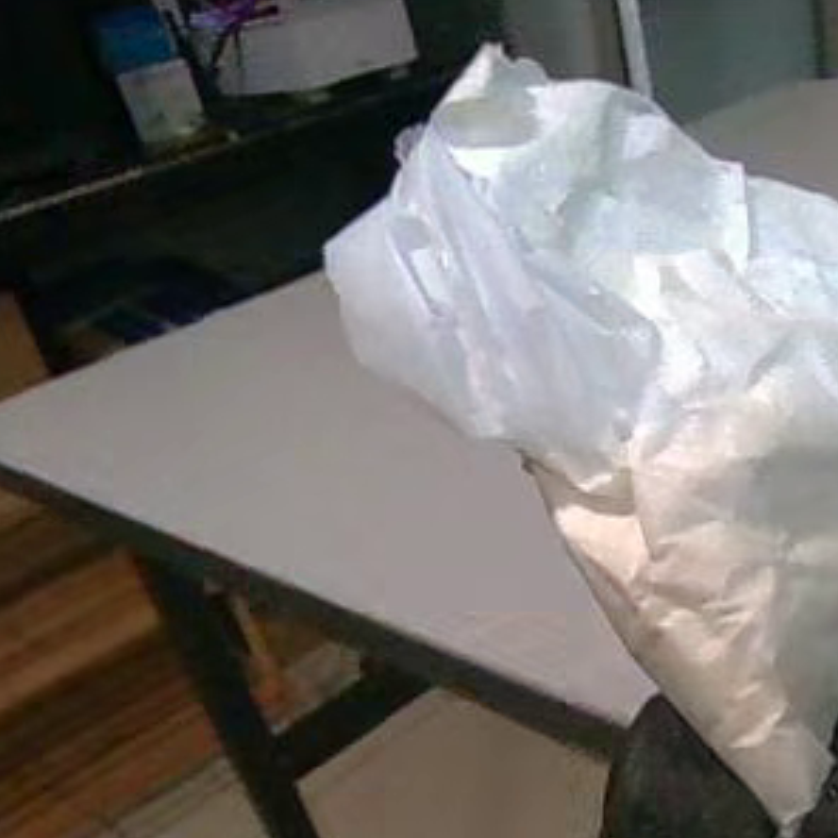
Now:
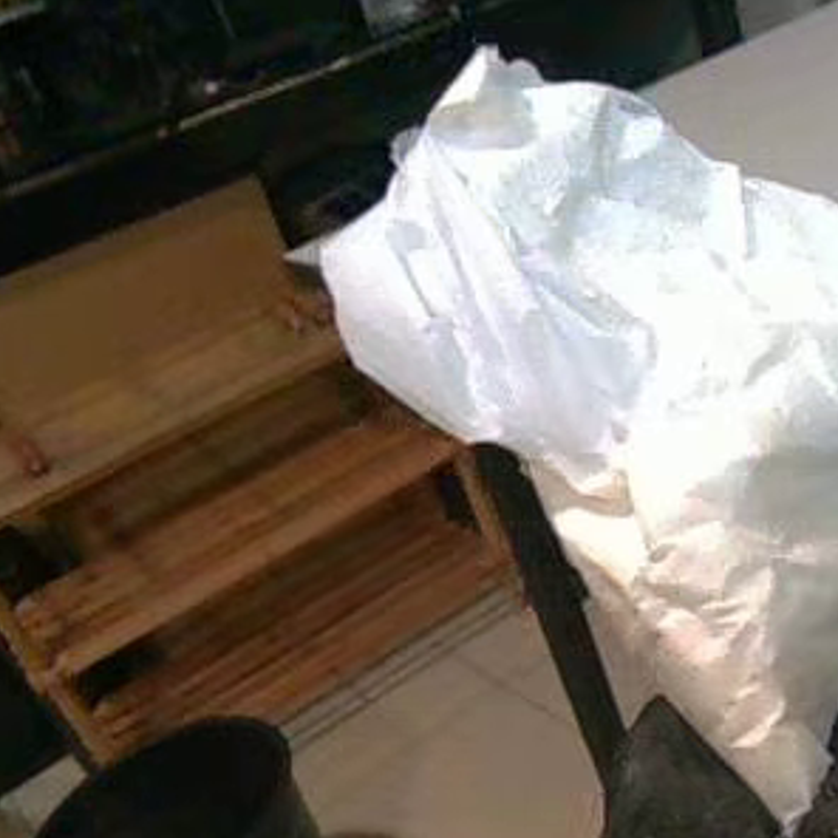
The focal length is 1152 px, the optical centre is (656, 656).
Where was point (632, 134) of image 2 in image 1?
moved
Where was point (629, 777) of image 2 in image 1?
on the gripper
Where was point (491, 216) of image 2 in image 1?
moved
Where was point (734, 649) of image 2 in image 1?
moved
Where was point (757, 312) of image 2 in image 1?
moved
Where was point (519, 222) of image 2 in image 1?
moved
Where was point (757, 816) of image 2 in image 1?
on the gripper
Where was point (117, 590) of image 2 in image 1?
out of view
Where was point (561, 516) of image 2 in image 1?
on the gripper
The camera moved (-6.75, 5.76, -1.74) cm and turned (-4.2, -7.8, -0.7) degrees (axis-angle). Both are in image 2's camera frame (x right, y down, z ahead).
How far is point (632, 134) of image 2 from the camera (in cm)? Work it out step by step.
Same point in image 1: it moved, so can't triangulate
Estimated depth ≈ 9.0 cm
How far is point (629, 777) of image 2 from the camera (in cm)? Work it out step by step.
Same point in image 1: it moves with the camera, so can't triangulate
Estimated depth ≈ 8.4 cm
